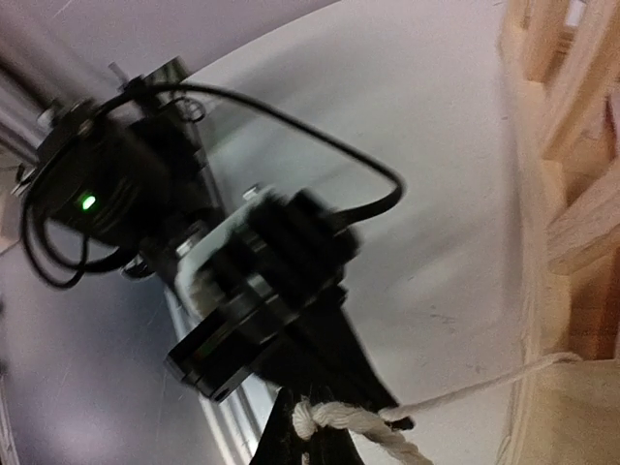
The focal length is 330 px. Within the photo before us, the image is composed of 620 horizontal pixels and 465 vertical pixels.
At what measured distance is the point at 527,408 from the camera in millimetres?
130

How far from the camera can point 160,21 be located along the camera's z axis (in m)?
0.407

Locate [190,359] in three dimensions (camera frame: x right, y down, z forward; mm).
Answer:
(-47, 52, 126)

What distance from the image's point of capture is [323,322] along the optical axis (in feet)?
0.457

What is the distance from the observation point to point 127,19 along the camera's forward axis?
37.9cm

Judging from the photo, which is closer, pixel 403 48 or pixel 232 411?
pixel 232 411

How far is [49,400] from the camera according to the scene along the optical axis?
322 millimetres

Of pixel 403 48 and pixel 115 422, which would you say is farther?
pixel 403 48

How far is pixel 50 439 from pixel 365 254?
1.575ft

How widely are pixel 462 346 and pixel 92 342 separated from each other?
15.85 inches

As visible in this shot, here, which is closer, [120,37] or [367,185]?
[367,185]

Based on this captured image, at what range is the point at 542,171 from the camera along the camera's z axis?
0.165 metres

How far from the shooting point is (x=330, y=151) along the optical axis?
1.166 feet

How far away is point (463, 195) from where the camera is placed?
0.298 meters

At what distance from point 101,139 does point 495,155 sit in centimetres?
34.2

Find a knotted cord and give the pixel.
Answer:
(344, 424)

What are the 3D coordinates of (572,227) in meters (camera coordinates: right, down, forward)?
(0.130, -0.003, 0.125)

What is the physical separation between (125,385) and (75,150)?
0.952 feet
